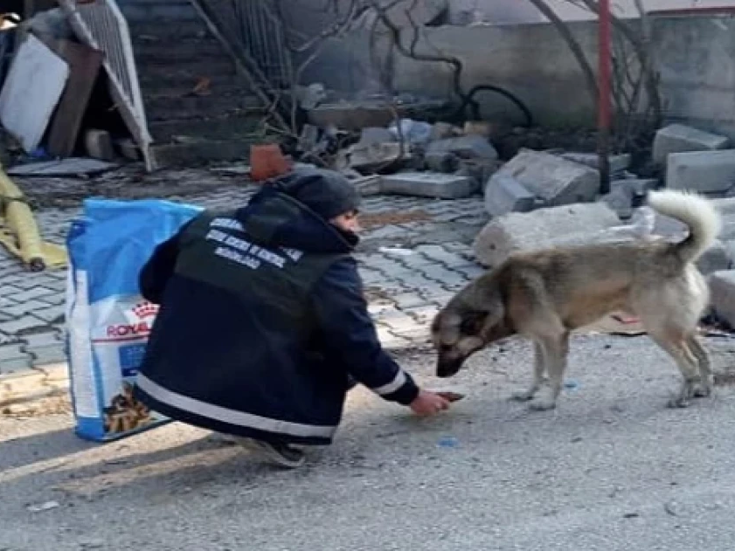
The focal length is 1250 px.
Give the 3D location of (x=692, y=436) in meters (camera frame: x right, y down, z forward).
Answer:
(1.26, 0.62, 4.79)

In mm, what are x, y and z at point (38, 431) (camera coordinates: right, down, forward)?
(-1376, 653, 5244)

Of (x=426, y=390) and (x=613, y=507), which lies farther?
(x=426, y=390)

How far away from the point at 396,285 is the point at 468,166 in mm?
3414

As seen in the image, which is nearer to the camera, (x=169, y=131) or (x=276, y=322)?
(x=276, y=322)

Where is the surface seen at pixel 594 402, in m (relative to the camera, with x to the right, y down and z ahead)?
(0.97, 0.54, 5.29)

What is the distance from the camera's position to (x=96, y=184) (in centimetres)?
1174

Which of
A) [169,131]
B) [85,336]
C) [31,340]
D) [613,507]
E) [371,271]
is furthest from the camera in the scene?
[169,131]

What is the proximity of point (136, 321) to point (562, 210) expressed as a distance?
362 centimetres

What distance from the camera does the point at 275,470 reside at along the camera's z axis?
4676 mm

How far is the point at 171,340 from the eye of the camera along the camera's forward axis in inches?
179

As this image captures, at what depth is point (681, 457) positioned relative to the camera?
459cm

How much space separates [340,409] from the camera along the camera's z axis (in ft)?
15.5

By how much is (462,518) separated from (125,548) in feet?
3.64

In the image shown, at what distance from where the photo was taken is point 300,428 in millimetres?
4560

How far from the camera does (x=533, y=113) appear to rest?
11827mm

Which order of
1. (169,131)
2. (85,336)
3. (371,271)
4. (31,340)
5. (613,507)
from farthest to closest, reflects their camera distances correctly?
(169,131) > (371,271) > (31,340) > (85,336) > (613,507)

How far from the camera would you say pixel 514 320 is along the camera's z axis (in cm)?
516

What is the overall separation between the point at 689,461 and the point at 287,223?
1.70 metres

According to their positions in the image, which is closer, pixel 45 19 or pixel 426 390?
pixel 426 390

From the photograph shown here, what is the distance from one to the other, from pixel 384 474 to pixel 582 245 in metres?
1.44

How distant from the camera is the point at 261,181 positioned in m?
11.4

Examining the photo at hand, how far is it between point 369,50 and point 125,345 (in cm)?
945
